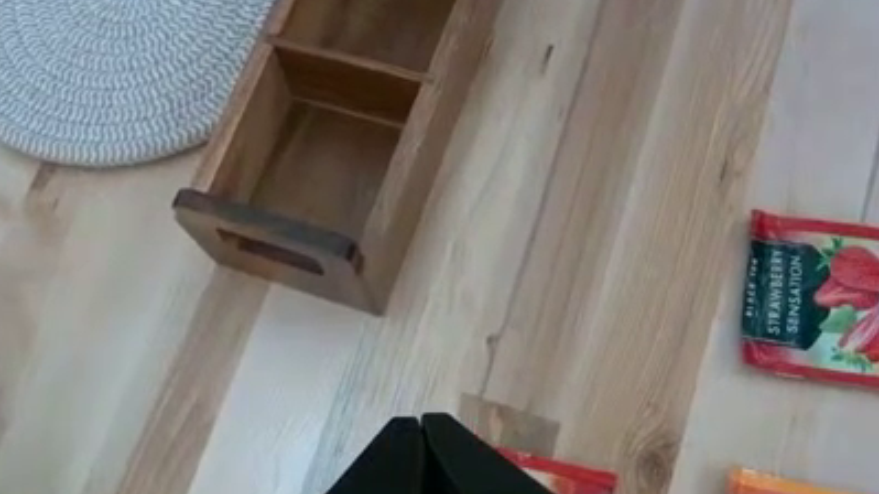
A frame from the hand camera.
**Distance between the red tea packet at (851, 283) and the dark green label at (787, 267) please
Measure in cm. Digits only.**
2.3

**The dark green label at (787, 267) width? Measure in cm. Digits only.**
2.5

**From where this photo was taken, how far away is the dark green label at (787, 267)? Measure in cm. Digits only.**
27.8

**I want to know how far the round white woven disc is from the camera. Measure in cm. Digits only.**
35.1

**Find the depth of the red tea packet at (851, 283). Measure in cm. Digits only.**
27.2

